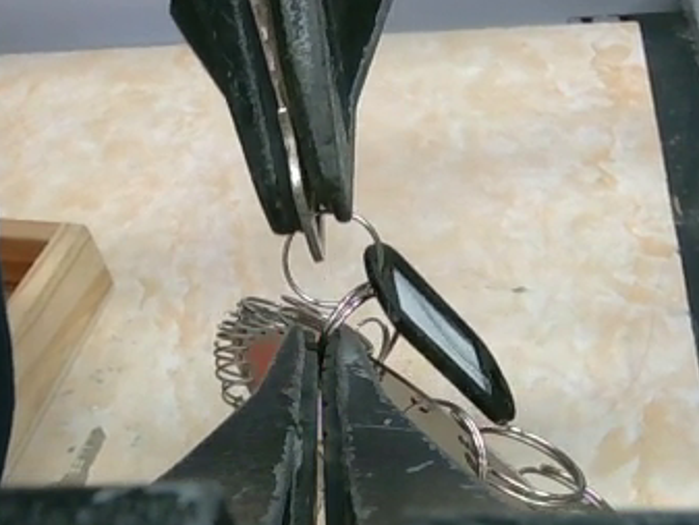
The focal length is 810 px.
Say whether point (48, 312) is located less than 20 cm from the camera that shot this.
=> no
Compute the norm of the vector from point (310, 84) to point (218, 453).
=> 6.0 cm
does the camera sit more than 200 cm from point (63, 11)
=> no
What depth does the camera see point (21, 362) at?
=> 40.8 cm
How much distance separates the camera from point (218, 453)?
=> 8.9 cm
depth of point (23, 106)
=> 66.4 cm
